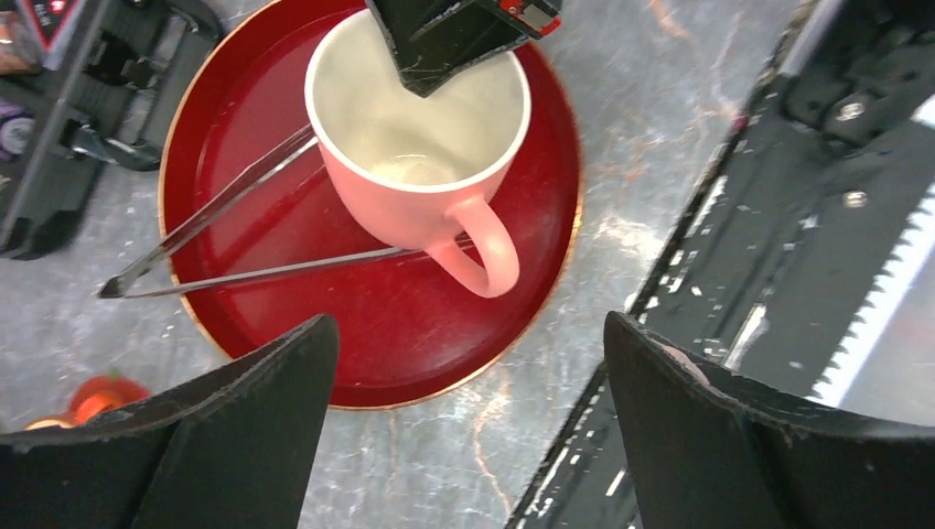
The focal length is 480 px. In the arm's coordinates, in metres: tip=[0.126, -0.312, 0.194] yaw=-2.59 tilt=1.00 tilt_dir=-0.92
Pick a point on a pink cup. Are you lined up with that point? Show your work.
Pink cup: at (417, 153)
Going straight down, the gripper lands at: (511, 321)
Gap right in the picture ≈ -0.040 m
Gap up in the picture ≈ 0.087 m
Picture right, in the arm's axes = (cos(yaw), sin(yaw)) = (cos(-2.59), sin(-2.59)) = (-0.852, -0.524)
Picture up, in the arm's axes = (-sin(yaw), cos(yaw)) = (0.524, -0.852)
Move = gap right × picture right + gap up × picture up = -0.040 × (-0.852, -0.524) + 0.087 × (0.524, -0.852) = (0.080, -0.053) m
Target = tip + move = (0.126, -0.312) + (0.080, -0.053) = (0.206, -0.365) m
Length of the move = √(0.080² + (-0.053)²) = 0.096 m
Lined up (within 0.02 m)? 0.096 ≥ 0.02, so no
